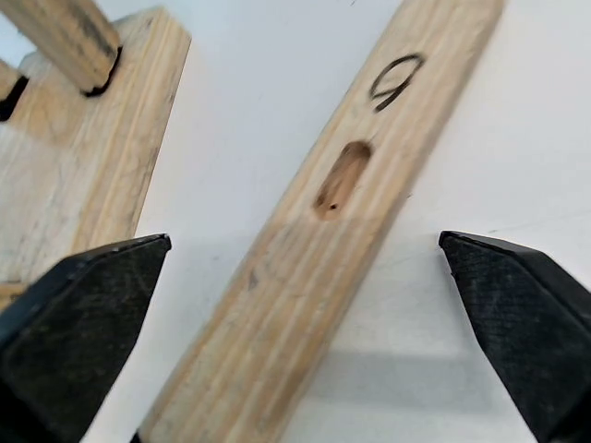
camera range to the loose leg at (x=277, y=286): 0.093 metres
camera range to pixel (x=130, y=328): 0.076 metres
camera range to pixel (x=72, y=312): 0.058 metres
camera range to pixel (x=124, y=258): 0.075 metres
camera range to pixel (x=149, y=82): 0.162 metres
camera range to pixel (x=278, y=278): 0.094 metres
